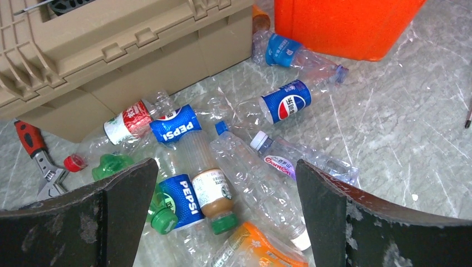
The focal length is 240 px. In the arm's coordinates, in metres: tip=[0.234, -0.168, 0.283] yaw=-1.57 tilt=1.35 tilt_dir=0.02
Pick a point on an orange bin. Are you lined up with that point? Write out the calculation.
Orange bin: at (351, 29)
Where the gripper would land if lowered vertically: (245, 219)
Error right in the picture ≈ 0.198 m
Error up in the picture ≈ 0.316 m
Picture right, in the arm's axes = (cos(yaw), sin(yaw)) = (cos(-1.57), sin(-1.57)) = (0.001, -1.000)
Picture up, in the arm's axes = (-sin(yaw), cos(yaw)) = (1.000, 0.001)
Move = error right · picture right + error up · picture up = 0.198 · (0.001, -1.000) + 0.316 · (1.000, 0.001) = (0.316, -0.198) m
Goal = tip + move = (0.234, -0.168) + (0.316, -0.198) = (0.550, -0.366) m
Length of the move = √(0.316² + (-0.198)²) = 0.373 m
Lined up (within 0.02 m)? 0.373 ≥ 0.02, so no
